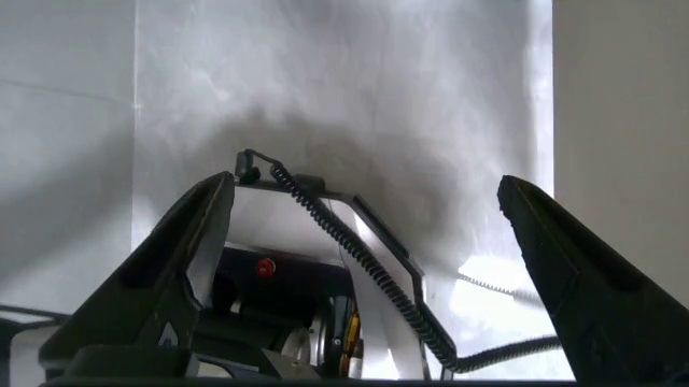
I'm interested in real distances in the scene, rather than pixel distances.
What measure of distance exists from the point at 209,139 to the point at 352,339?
53.0cm

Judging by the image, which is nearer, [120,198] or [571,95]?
[571,95]

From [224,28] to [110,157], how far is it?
38.2cm

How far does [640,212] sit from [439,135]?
369mm

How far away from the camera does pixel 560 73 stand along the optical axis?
19.93 inches

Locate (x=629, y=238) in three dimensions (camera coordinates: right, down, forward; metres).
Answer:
(0.309, 0.050, 0.376)

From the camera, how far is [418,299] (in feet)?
1.637

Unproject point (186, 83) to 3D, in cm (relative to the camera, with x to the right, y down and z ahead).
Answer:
(-34.6, -24.2, 78.1)

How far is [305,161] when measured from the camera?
748 millimetres

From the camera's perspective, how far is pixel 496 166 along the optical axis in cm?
66.9

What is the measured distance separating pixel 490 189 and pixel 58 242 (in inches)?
33.63

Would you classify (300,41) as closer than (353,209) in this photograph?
No

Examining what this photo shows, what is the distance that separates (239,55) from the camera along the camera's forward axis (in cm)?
74.1

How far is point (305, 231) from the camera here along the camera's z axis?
0.508 m

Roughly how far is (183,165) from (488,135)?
25.90 inches

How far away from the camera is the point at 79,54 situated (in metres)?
0.679

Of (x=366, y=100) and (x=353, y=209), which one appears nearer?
(x=353, y=209)

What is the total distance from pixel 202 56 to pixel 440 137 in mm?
532

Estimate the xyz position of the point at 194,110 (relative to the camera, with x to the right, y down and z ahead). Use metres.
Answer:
(-0.331, -0.183, 0.786)

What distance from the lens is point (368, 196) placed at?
0.727 m

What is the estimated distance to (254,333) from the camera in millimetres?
467
